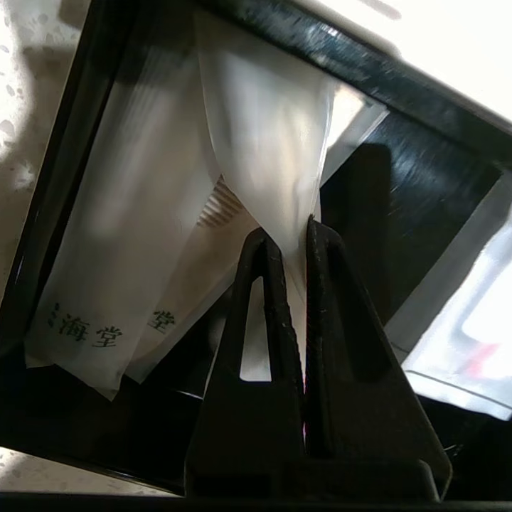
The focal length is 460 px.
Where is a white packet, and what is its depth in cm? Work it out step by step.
Pixel: (151, 175)
Edges: (80, 379), (192, 53)
Size in the image = √((192 - 80)² + (379 - 53)²) = 345 px
True size ≈ 11.1 cm
Depth = focal length · true size / size in the image = 460 · 11.1 / 345 = 14.8 cm
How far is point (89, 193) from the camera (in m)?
0.14
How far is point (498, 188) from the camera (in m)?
0.16
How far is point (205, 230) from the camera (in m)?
0.15
